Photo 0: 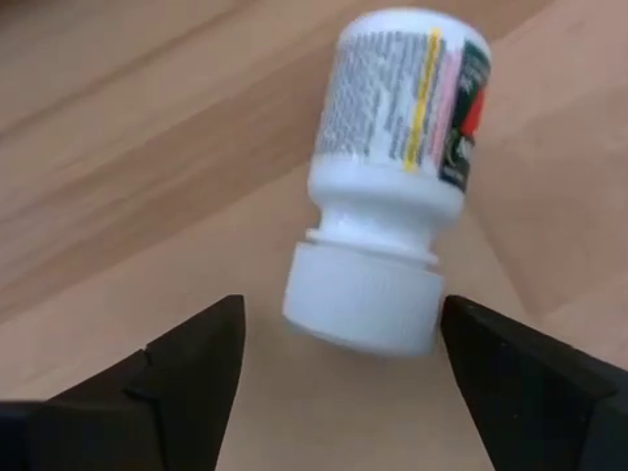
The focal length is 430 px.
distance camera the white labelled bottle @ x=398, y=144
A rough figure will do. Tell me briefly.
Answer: Approximately 8cm.
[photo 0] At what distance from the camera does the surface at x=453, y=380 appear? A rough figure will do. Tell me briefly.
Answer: Maybe 11cm.
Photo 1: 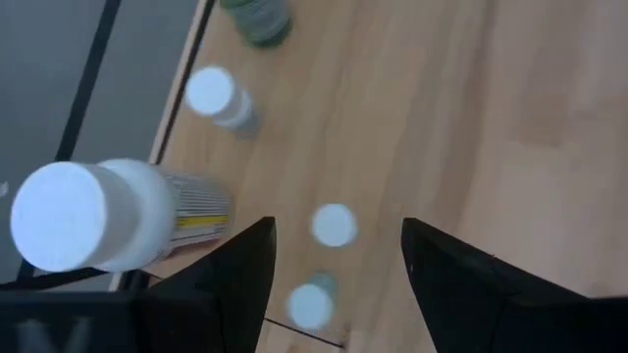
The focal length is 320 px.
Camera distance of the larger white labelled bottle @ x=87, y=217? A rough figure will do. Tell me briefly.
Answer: Looks like 14cm.
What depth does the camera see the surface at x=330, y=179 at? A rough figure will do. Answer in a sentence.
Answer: Its depth is about 26cm.
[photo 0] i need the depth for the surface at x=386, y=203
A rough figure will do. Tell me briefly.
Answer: 8cm, roughly.
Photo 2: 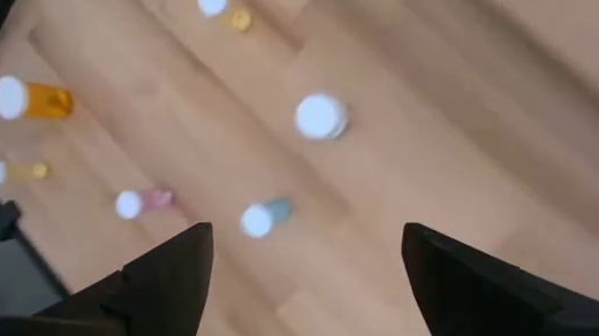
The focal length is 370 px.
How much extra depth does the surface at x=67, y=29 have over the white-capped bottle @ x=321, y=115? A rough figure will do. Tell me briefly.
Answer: About 14cm.
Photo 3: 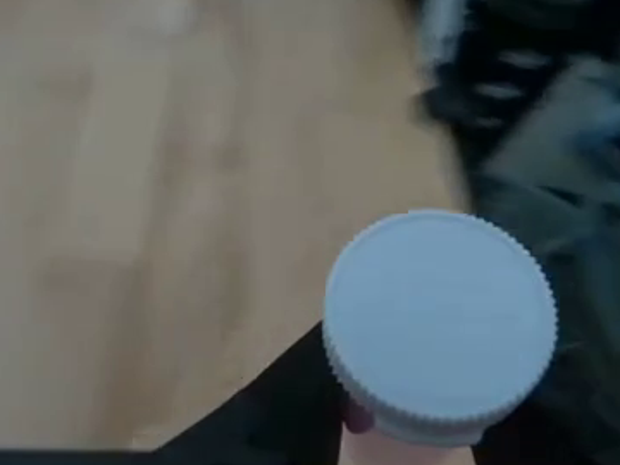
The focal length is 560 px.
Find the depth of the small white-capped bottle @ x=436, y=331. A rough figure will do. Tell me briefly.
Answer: 7cm.
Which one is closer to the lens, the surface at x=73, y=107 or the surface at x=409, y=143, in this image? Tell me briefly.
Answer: The surface at x=73, y=107, I think.
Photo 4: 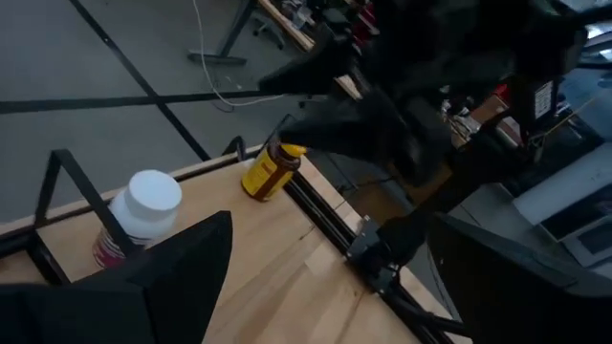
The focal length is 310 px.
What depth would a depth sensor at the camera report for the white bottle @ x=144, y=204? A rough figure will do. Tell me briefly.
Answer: Approximately 29cm.
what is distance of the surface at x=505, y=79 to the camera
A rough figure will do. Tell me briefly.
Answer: Maybe 27cm.
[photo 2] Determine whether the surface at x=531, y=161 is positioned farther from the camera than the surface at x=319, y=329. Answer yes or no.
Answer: No.
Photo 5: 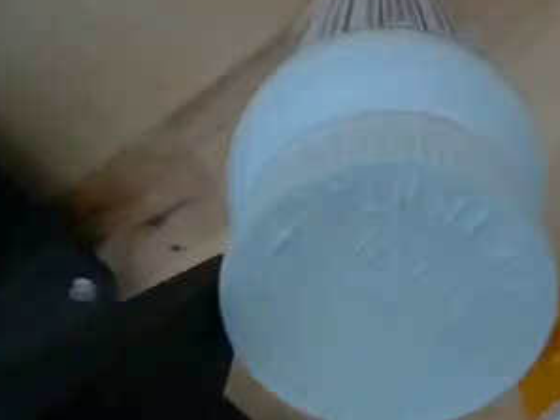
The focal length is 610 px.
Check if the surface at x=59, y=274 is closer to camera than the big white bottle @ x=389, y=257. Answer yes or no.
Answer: No.
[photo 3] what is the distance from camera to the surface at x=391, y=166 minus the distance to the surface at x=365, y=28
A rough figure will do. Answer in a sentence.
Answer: Depth difference is -10cm.
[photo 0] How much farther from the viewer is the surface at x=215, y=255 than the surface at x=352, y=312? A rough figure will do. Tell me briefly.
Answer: Roughly 4cm farther from the camera.
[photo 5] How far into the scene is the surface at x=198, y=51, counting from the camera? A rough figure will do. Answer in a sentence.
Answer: It's about 21cm away.
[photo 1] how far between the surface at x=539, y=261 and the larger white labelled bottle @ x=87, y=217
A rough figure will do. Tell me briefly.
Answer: Roughly 32cm in a straight line.
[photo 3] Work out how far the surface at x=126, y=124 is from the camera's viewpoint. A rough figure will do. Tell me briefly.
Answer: Somewhere near 33cm.
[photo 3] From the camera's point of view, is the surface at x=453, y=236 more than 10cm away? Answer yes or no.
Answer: No.
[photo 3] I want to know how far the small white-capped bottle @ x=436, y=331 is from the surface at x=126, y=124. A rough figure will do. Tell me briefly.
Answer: Best guess: 30cm.
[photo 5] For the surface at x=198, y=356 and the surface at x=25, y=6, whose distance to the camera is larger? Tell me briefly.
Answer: Looks like the surface at x=25, y=6.
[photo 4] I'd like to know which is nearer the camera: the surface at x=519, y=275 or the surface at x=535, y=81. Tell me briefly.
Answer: The surface at x=519, y=275.
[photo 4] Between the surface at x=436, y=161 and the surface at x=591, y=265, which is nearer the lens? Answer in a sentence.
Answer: The surface at x=436, y=161 sits closer.
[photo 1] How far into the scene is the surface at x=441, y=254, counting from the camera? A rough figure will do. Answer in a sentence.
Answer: That's 8cm.
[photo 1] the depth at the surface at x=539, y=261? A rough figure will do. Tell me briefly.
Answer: 27cm, roughly.
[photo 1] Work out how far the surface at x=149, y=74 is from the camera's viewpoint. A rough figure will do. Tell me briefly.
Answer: Close to 103cm.
